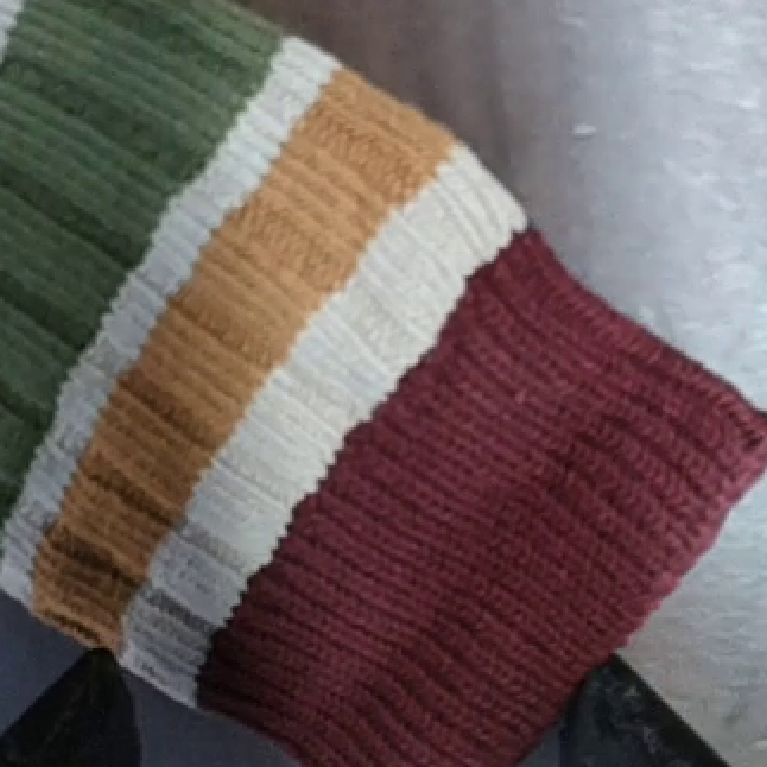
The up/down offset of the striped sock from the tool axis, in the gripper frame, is 4.6cm up.
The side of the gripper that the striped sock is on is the left.
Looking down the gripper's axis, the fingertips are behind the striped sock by 1.8cm.
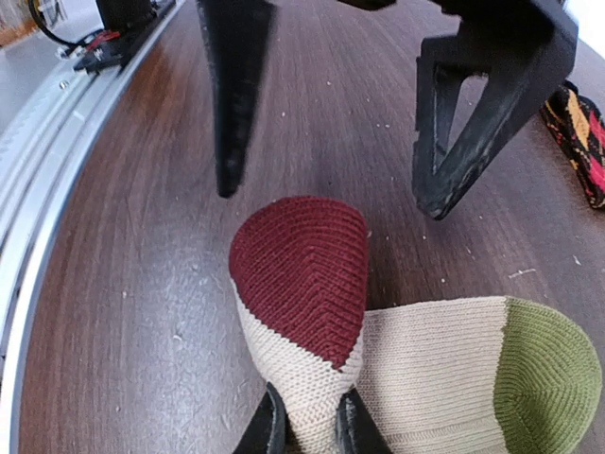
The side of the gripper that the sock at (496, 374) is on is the right.
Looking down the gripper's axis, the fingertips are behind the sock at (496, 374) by 0.5cm.
